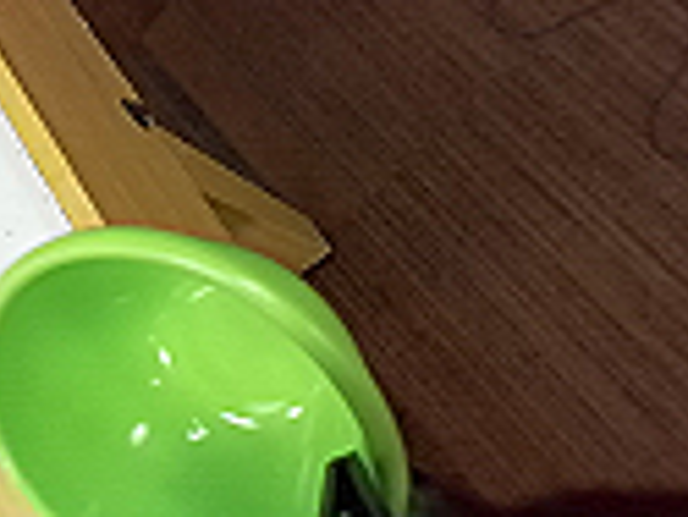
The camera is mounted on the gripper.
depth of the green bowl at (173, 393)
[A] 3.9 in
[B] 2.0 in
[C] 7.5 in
[C]
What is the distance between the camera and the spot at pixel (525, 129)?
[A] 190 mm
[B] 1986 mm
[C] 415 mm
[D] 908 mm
[D]
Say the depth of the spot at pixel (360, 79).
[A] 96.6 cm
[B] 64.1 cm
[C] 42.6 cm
[A]
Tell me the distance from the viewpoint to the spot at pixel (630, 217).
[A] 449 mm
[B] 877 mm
[B]
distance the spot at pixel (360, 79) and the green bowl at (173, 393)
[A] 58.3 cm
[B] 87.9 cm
[B]
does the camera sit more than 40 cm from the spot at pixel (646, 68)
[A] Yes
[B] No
[A]
